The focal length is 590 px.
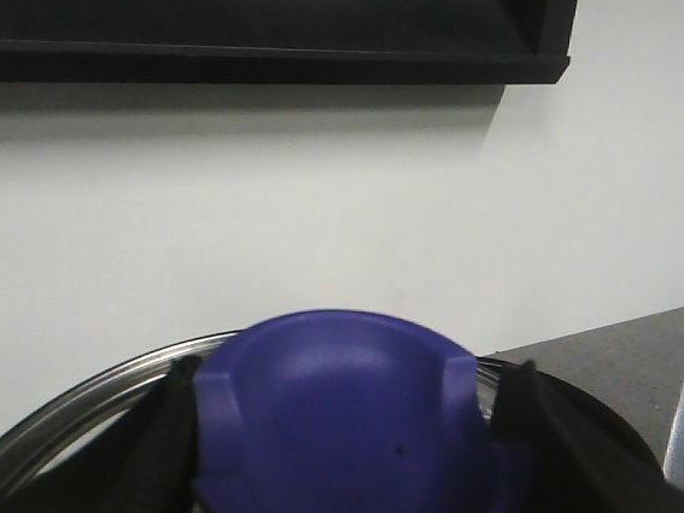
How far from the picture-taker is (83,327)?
46.8 centimetres

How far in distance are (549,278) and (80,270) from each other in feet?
1.560

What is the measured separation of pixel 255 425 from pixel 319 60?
13.38 inches

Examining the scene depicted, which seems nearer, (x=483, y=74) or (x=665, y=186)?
(x=483, y=74)

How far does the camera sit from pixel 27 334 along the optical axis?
453mm

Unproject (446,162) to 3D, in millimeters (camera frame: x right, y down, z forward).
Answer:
(99, -89, 555)

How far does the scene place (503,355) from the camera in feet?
2.149

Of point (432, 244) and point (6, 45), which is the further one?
point (432, 244)

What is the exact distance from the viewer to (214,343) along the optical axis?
19.2 cm

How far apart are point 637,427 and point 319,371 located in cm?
52.3

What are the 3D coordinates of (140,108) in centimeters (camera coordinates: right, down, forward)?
(-14.5, -10.7, 43.2)

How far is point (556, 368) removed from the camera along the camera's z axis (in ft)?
2.076

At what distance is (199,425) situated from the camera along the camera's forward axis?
0.340ft

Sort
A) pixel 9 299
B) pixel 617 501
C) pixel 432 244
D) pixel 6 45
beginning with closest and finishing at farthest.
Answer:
pixel 617 501, pixel 6 45, pixel 9 299, pixel 432 244

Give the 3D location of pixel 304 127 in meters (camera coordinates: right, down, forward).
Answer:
(-0.031, -0.106, 0.486)

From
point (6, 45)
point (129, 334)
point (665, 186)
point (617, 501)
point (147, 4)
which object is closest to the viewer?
point (617, 501)

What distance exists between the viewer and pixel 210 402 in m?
0.103

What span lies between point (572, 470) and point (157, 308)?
0.443 m

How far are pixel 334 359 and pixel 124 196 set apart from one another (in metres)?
0.366

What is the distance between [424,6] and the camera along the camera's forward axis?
0.456m

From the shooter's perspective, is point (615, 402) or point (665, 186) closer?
point (615, 402)

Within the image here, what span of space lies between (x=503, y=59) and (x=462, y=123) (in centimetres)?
9.1

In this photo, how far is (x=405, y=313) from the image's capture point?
1.945 ft
